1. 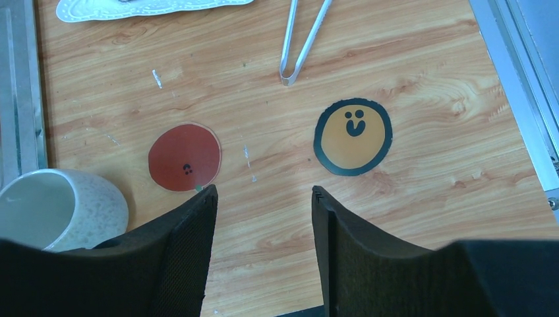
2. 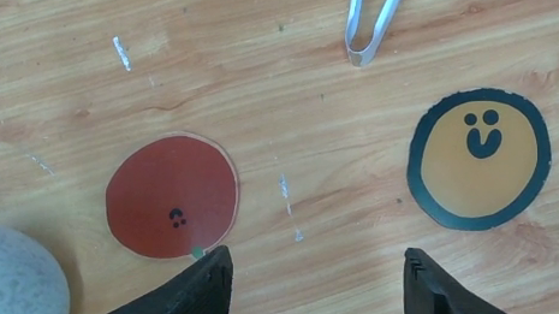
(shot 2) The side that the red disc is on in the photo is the left.
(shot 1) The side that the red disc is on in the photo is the left.
